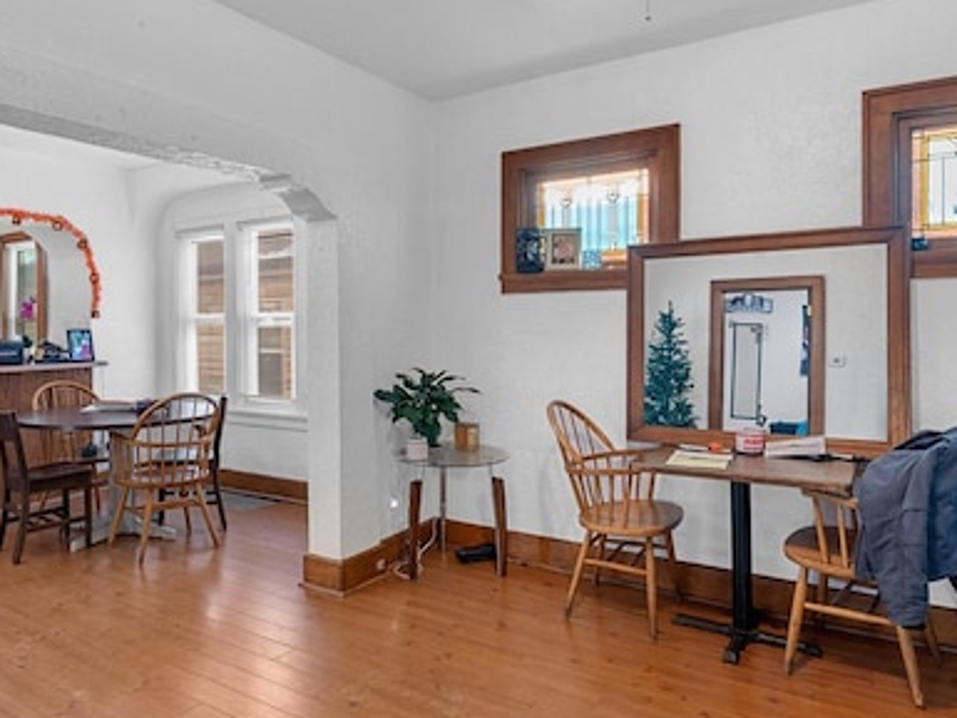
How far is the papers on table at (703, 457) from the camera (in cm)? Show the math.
Endpoints: (667, 457), (731, 462)
Actual size ≈ 27.2 cm
Apparent size = √((731 − 667)² + (462 − 457)²) = 64 px
Focal length ≈ 720 px
Depth = focal length × actual size / apparent size = 720 × 27.2 / 64 = 306.0 cm
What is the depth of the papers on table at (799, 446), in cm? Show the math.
Endpoints: (765, 449), (826, 446)
Actual size ≈ 26.2 cm
Apparent size = √((826 − 765)² + (449 − 446)²) = 61 px
Depth = focal length × actual size / apparent size = 720 × 26.2 / 61 = 309.2 cm
